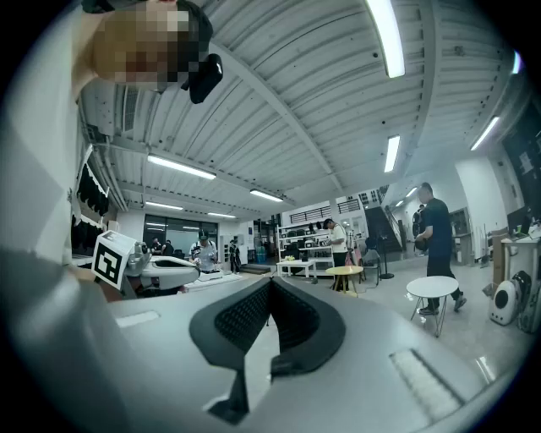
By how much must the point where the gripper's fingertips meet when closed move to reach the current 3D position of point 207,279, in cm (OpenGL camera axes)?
(-85.4, -82.2, -140.5)

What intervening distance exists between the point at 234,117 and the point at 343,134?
68.95 inches

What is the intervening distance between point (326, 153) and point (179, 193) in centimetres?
427.0

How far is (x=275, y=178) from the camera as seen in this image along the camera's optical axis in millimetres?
3311

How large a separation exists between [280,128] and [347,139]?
123.9 centimetres

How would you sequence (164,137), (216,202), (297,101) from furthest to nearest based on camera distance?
(216,202), (164,137), (297,101)

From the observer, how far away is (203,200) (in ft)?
13.939

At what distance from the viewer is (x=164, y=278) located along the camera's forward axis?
165 mm

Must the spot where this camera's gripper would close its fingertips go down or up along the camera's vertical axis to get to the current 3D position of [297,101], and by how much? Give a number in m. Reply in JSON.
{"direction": "up", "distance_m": 1.480}

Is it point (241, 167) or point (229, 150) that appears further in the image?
point (241, 167)

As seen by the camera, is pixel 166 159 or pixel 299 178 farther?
pixel 299 178

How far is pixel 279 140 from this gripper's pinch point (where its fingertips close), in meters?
2.301

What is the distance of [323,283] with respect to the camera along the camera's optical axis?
3.143 m

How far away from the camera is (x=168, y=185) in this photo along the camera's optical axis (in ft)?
9.856

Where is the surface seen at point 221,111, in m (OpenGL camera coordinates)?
(-0.654, 1.371, -1.355)

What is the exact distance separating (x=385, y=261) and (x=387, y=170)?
2299 mm

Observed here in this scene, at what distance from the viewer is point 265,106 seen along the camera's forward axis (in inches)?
53.12

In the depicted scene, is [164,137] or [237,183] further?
[237,183]

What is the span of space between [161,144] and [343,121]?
300.2cm

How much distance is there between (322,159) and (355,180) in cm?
204.5

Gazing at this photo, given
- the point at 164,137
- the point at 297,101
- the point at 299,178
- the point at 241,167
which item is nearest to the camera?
the point at 297,101

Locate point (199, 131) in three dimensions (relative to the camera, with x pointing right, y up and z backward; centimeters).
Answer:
(-110.0, 128.3, -161.2)

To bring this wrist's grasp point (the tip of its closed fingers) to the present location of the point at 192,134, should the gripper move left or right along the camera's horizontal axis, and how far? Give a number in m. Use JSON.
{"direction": "left", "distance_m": 1.240}

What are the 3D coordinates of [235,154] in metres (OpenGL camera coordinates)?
(-0.678, 1.141, -2.232)

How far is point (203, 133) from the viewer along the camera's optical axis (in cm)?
165.8

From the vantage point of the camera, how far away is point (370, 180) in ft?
10.856

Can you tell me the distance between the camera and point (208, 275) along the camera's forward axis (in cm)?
154.5
